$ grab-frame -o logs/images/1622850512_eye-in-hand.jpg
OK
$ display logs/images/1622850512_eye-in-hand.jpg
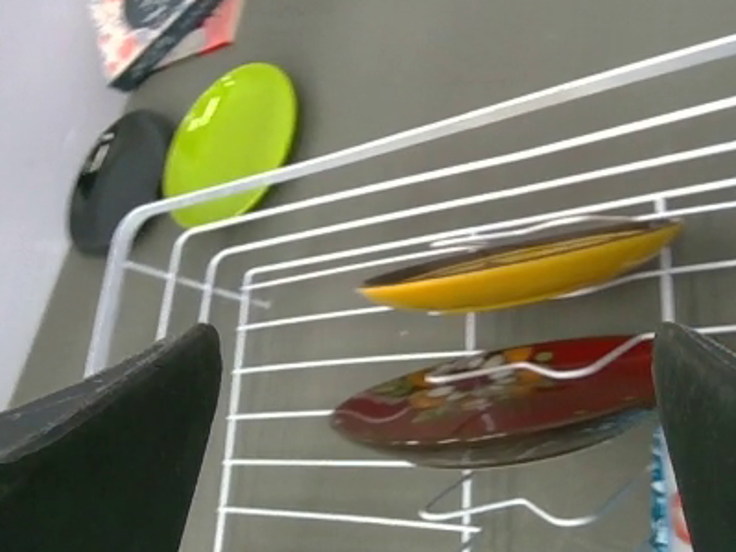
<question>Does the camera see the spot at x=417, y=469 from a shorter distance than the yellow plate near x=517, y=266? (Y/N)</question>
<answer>N</answer>
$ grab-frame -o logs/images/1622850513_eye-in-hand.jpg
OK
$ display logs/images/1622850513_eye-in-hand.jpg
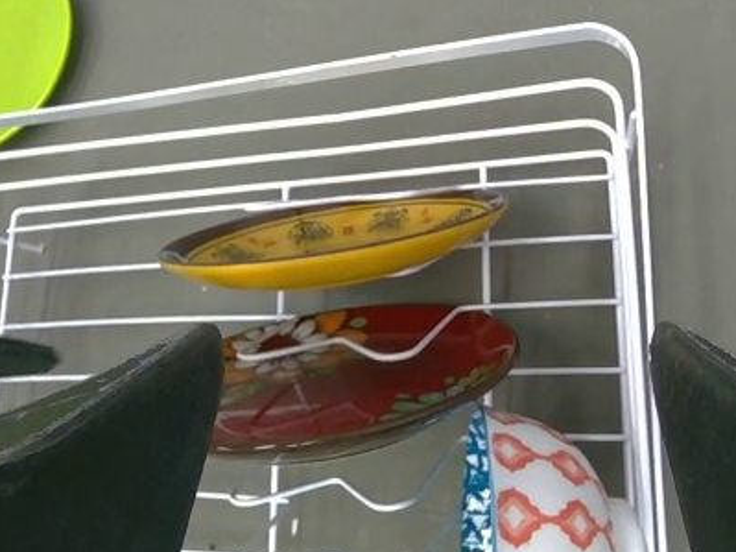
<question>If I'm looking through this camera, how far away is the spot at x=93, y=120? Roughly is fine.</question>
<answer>Roughly 49 centimeters</answer>
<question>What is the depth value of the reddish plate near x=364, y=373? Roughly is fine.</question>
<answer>Roughly 29 centimeters</answer>
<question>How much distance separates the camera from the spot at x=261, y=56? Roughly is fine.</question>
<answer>Roughly 45 centimeters</answer>
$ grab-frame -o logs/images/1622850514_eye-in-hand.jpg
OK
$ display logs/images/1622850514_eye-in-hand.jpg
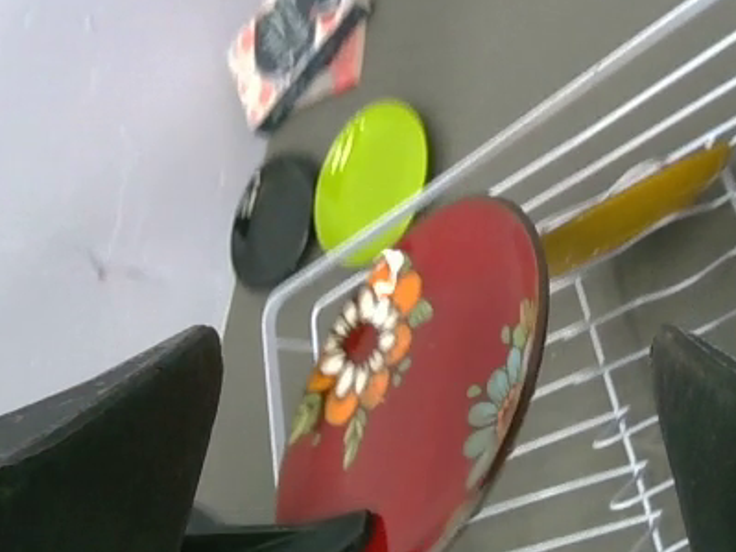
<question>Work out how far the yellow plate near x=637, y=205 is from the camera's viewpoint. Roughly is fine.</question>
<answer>Roughly 32 centimeters</answer>
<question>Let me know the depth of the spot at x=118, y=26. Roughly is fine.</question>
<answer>Roughly 81 centimeters</answer>
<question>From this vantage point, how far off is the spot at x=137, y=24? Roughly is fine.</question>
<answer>Roughly 82 centimeters</answer>
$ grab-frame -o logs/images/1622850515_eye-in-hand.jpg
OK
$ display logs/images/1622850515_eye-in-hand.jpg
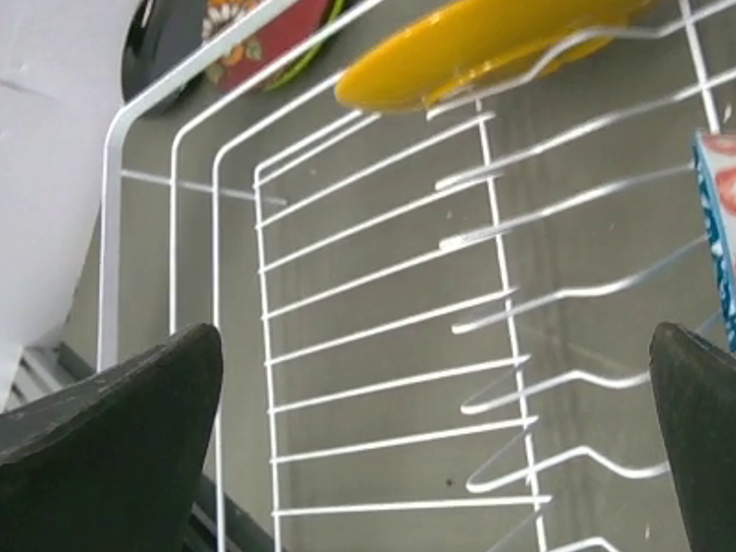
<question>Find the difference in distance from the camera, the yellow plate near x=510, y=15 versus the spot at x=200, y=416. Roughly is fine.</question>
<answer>Roughly 9 centimeters</answer>
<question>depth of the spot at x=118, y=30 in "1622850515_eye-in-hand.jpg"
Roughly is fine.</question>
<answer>Roughly 78 centimeters</answer>
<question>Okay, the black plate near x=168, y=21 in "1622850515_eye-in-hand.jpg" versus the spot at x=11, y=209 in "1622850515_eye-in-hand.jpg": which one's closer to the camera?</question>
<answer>The black plate near x=168, y=21 in "1622850515_eye-in-hand.jpg"</answer>
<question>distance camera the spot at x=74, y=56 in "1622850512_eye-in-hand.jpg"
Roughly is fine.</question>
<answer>Roughly 82 centimeters</answer>
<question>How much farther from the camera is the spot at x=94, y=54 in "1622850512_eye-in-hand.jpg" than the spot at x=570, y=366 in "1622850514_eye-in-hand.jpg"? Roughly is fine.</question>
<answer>37 centimeters</answer>
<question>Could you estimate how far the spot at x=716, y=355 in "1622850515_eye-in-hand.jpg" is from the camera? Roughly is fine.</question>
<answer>Roughly 12 centimeters</answer>
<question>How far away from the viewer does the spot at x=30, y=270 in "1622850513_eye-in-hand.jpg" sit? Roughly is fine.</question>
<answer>Roughly 49 centimeters</answer>
